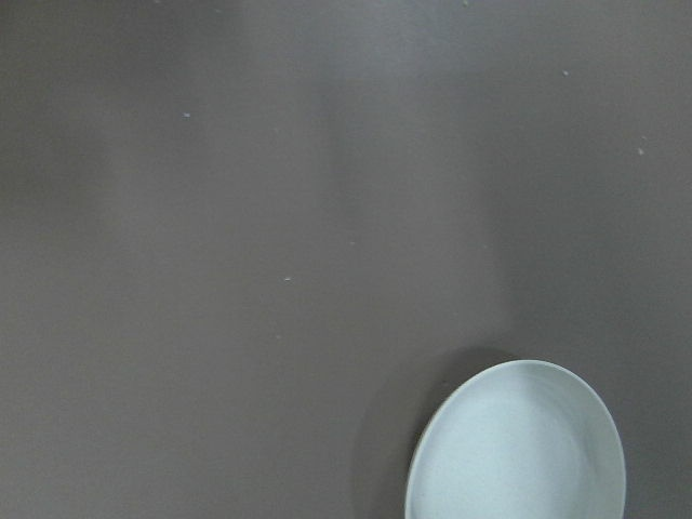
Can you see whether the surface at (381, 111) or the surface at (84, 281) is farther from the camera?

The surface at (381, 111), it's more distant.

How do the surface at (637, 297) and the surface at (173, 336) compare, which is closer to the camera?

The surface at (173, 336) is closer to the camera.

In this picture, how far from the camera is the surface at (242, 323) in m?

The depth is 0.330 m.

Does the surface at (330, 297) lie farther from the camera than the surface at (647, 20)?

No.

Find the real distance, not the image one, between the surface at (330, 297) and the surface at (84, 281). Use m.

Straight line: 0.154 m.

